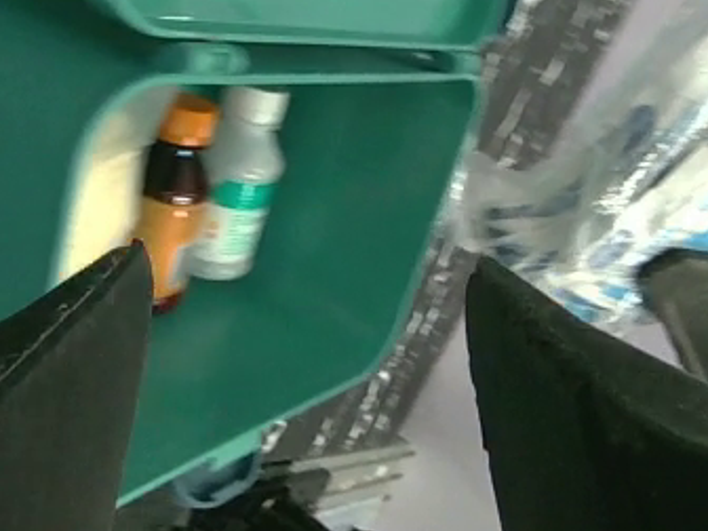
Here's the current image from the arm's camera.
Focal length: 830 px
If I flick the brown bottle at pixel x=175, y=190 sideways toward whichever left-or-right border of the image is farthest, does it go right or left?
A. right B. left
A.

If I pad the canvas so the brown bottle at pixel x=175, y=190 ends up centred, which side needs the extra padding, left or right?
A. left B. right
A.

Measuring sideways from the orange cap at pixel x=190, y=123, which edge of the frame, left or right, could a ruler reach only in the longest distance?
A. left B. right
B.

